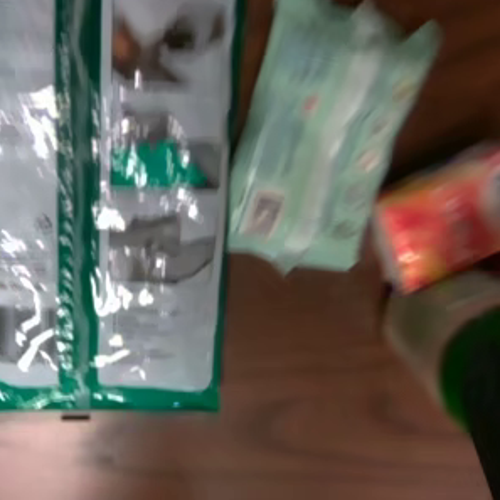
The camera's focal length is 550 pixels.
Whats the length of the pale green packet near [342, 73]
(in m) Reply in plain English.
The estimated length of the pale green packet near [342, 73] is 0.131 m.

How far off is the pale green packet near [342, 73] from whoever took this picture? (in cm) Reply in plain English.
Along the camera's viewing axis, the pale green packet near [342, 73] is 24.6 cm out.

